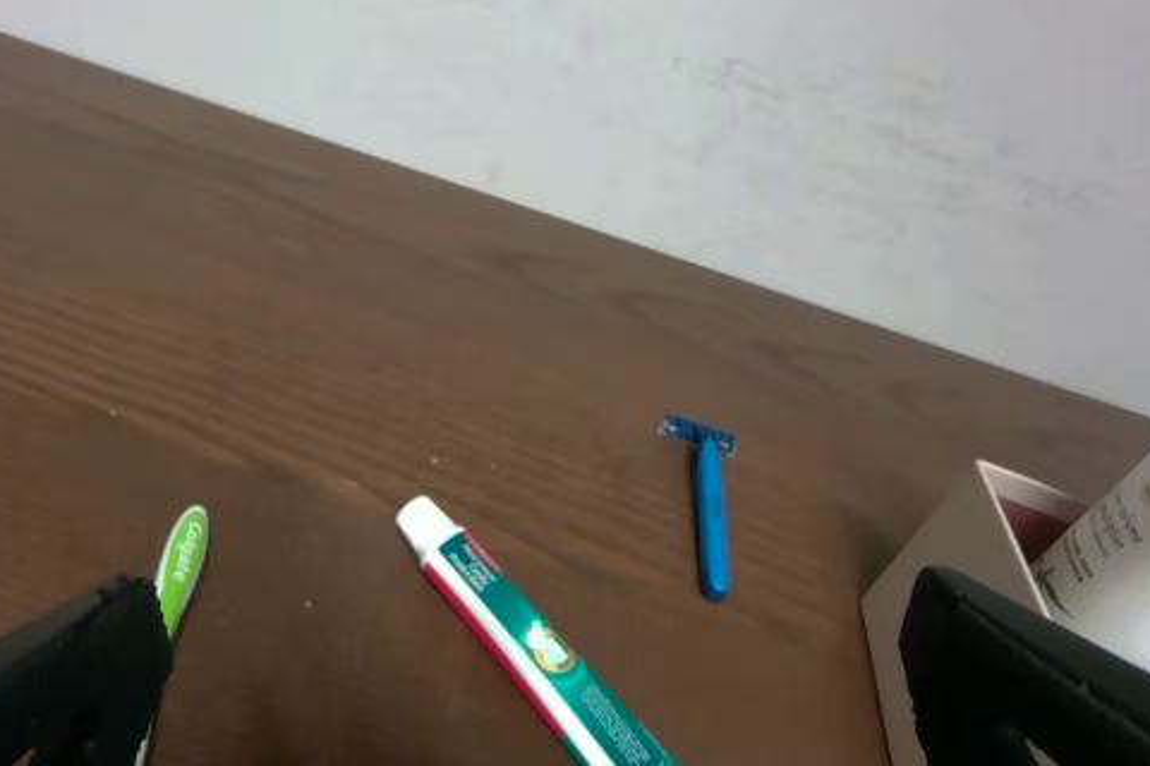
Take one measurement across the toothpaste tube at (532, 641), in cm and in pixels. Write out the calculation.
Real size ≈ 2.0 cm
Endpoints: (506, 666), (550, 625)
Size in the image = sqrt((550 - 506)^2 + (666 - 625)^2) = 60 px
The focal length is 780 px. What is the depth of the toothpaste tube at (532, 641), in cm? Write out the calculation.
Distance from the camera = focal length * real size / size in the image = 780 * 2.0 / 60 = 26.0 cm
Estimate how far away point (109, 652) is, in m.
0.084
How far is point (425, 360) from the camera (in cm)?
41.0
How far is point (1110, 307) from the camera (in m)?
0.593
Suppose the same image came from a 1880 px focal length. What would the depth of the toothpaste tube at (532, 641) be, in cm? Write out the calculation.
Distance from the camera = focal length * real size / size in the image = 1880 * 2.0 / 60 = 62.7 cm
